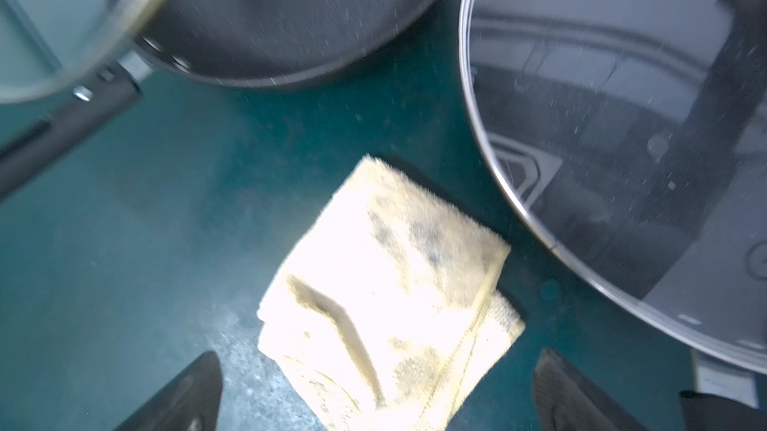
tool tip to the pan at pixel (303, 1) along axis	281mm
the pan at pixel (303, 1) horizontal offset from tool tip	66mm to the left
tool-frame up/down offset to the pan at pixel (303, 1)	103mm up
